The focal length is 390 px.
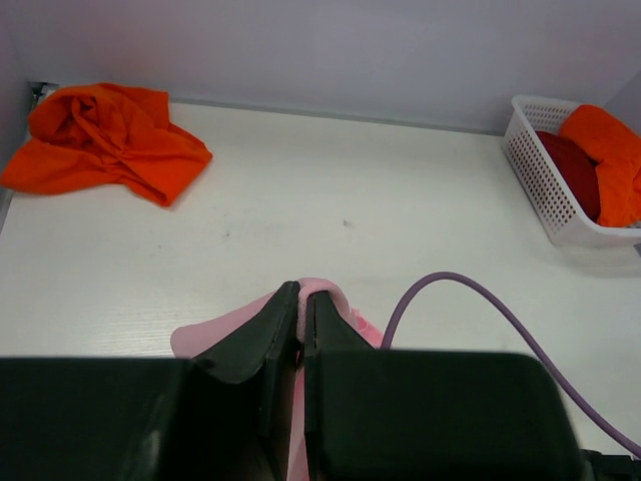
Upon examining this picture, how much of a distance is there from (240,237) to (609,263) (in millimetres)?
692

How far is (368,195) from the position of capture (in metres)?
0.685

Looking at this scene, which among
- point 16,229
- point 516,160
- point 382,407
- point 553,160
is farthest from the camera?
point 516,160

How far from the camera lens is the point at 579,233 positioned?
67.0 centimetres

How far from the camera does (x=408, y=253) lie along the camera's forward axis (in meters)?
0.637

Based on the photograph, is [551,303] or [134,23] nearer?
[134,23]

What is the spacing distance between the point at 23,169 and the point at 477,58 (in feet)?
2.561

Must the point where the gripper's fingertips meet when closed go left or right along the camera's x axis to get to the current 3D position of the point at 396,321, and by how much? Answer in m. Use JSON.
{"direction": "right", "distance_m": 0.119}

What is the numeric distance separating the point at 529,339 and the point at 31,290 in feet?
2.270

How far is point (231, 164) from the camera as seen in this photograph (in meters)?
0.649

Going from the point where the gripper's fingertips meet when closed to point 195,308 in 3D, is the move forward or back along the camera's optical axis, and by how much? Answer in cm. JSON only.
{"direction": "forward", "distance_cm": 35.5}

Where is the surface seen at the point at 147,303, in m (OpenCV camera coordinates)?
(-0.213, 0.071, 0.493)

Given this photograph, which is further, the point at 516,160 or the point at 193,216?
the point at 516,160

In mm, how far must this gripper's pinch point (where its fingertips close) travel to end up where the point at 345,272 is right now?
442

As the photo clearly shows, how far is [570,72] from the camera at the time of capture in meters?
0.803

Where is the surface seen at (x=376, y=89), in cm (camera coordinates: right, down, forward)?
(11.8, -31.1, 77.3)

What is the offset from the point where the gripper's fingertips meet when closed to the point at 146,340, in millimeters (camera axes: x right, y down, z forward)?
(-199, 96, 319)

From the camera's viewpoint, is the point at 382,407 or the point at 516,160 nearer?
the point at 382,407

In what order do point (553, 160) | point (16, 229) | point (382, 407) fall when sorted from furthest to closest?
point (553, 160) → point (16, 229) → point (382, 407)

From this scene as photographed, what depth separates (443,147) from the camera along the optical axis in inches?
31.91

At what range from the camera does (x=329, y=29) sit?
2.155 feet

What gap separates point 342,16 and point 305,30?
0.208ft

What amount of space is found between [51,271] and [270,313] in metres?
0.493

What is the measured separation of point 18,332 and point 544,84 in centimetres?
100.9

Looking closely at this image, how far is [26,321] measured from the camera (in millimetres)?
449

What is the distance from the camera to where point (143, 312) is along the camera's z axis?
486mm

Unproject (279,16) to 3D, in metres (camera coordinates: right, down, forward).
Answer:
(-0.059, -0.372, 0.628)
